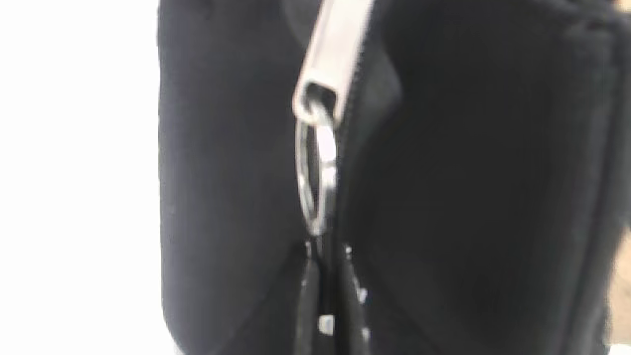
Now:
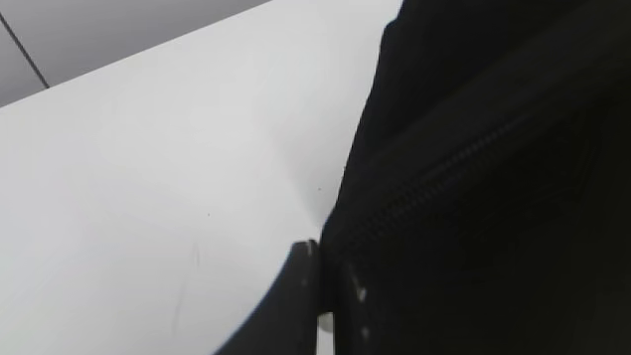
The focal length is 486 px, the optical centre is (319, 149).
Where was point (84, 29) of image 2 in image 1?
out of view
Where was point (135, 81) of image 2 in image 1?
out of view
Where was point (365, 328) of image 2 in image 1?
on the gripper
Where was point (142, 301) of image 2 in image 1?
out of view
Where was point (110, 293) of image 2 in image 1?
out of view
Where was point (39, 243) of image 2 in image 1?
out of view
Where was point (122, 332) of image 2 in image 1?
out of view
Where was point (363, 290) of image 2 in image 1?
on the gripper
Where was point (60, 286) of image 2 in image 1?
out of view
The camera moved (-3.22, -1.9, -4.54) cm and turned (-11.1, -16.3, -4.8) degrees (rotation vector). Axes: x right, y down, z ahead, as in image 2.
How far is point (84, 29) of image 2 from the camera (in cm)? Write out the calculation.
In image 1: out of view, so can't triangulate
Depth ≈ 45.8 cm
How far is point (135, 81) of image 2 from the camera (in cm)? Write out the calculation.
In image 1: out of view, so can't triangulate
Depth ≈ 36.9 cm
